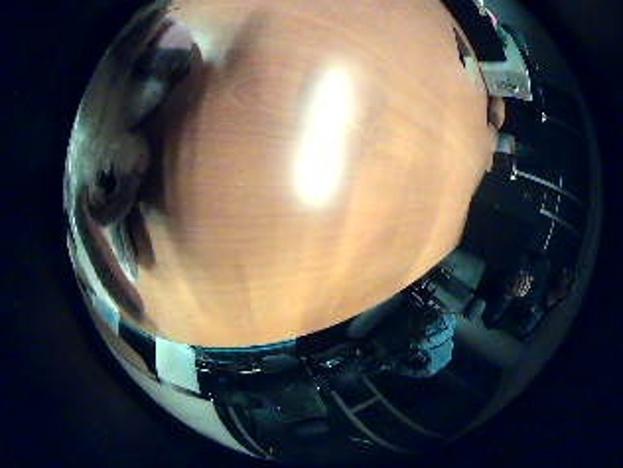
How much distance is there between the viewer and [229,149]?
0.081 m

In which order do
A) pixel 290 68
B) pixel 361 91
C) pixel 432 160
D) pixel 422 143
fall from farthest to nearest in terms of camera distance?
pixel 432 160 > pixel 422 143 > pixel 361 91 > pixel 290 68

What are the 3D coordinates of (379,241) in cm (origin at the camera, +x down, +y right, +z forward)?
(1.4, 9.0, 18.8)

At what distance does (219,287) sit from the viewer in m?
0.136

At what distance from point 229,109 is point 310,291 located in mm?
195

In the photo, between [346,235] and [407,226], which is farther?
[407,226]

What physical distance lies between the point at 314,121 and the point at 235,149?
0.060 meters

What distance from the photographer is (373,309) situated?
3.120ft

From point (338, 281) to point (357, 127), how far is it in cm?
18.0

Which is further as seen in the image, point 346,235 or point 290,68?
point 346,235

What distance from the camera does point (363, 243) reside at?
6.93 inches

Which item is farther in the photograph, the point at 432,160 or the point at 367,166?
the point at 432,160

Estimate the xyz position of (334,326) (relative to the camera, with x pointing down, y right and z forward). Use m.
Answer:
(0.670, 0.140, 0.992)

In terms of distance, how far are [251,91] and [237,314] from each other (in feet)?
0.722

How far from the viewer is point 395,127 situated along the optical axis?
109 mm

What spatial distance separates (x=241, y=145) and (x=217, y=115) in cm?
2.7

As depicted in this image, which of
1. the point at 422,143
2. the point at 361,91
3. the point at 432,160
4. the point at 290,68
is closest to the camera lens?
the point at 290,68

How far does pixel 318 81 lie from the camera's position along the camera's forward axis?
7.0 cm

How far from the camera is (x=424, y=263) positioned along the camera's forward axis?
1.050ft

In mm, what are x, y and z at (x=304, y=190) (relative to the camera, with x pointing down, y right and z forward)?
(-34, -6, 115)

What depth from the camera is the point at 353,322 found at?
960mm

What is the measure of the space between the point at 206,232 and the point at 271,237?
5.3 cm

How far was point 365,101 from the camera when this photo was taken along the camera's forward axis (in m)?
0.087
